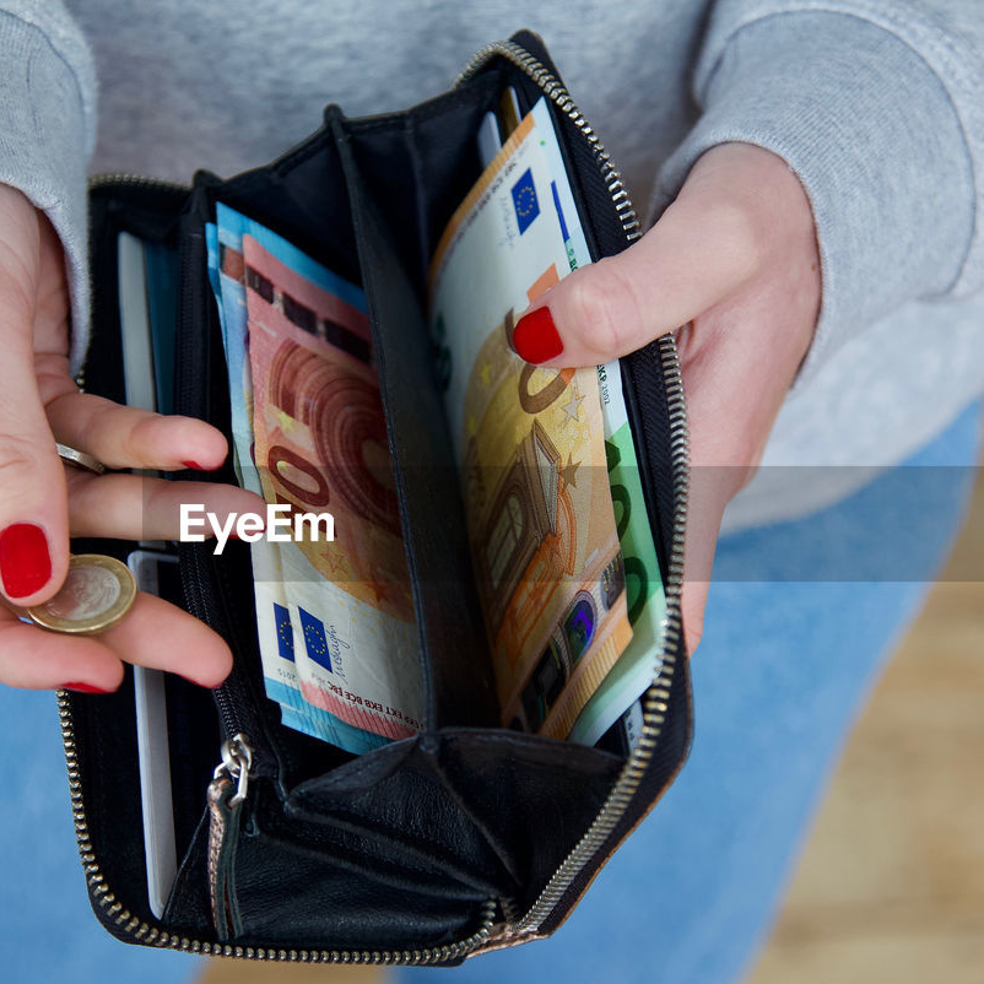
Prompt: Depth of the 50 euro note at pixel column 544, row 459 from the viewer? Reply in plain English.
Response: Approximately 12.9 in.

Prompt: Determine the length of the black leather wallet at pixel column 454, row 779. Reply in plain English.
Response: around 7.2 in

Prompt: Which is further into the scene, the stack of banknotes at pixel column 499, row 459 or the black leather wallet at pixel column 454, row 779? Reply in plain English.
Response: It's the stack of banknotes.

